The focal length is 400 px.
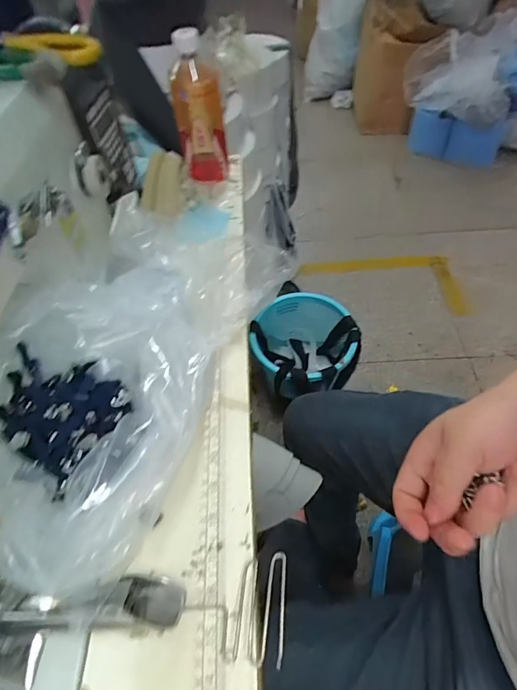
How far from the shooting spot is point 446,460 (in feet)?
0.97

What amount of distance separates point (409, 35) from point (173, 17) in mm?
1292

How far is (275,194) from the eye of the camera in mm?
1112

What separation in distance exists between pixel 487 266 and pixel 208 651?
1.47 metres

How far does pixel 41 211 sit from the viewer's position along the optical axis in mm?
303

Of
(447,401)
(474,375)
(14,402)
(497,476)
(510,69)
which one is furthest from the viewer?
(510,69)

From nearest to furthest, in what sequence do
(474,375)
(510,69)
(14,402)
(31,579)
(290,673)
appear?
1. (31,579)
2. (14,402)
3. (290,673)
4. (474,375)
5. (510,69)

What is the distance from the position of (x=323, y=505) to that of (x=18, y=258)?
720 mm

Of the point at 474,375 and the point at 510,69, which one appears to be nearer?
the point at 474,375

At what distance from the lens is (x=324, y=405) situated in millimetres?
646

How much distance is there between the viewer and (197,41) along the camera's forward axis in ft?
1.61

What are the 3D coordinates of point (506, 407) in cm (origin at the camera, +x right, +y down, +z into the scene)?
(18.5, 4.7, 29.5)

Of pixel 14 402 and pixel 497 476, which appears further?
pixel 14 402

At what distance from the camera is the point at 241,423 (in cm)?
37.8

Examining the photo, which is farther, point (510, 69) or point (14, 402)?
point (510, 69)

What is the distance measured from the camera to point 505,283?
1392mm

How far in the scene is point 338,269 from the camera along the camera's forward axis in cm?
142.6

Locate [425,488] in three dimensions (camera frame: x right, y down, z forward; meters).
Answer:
(0.133, 0.114, 0.316)

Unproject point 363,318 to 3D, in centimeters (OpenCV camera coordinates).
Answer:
(34.5, -8.7, 130.0)

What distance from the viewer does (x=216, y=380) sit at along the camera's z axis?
1.332 feet

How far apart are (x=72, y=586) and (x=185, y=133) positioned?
20.46 inches

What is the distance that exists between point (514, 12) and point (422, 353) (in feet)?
5.55

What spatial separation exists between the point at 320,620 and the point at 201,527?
0.25m
